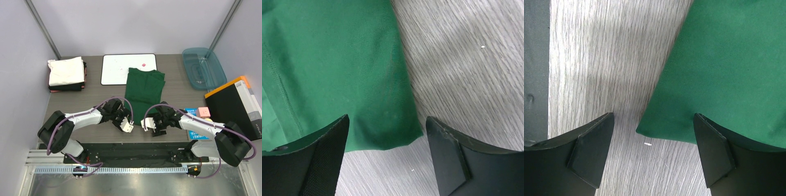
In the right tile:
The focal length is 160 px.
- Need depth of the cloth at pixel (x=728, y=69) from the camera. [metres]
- 0.156 m.
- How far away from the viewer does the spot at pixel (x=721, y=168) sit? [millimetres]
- 88 mm.
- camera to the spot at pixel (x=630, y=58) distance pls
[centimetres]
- 13.9 cm.
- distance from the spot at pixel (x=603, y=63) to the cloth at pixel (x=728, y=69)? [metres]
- 0.118 m.
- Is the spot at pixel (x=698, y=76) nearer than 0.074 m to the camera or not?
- Nope.
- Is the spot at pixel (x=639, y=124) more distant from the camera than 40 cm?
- Nope.
